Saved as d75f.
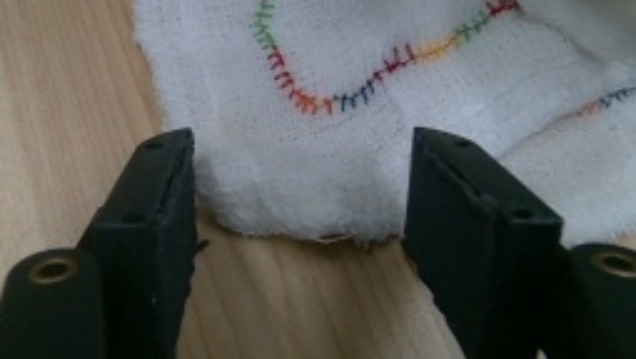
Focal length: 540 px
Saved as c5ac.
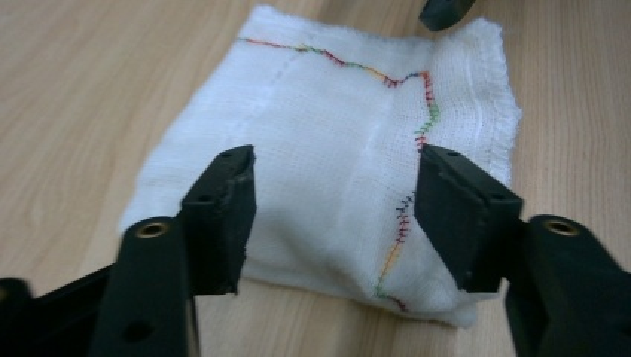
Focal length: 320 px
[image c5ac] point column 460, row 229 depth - 8.1 cm
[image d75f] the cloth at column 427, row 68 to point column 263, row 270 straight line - 5.0 cm
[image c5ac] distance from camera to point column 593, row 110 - 15.6 cm
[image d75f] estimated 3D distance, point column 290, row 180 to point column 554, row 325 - 4.6 cm
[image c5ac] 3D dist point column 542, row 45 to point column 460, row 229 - 15.9 cm
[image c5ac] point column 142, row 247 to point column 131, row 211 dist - 7.0 cm
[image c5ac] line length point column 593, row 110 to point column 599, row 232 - 6.4 cm
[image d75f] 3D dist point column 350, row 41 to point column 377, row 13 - 0.8 cm
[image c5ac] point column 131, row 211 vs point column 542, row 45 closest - Point column 131, row 211
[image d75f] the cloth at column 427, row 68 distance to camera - 10.2 cm
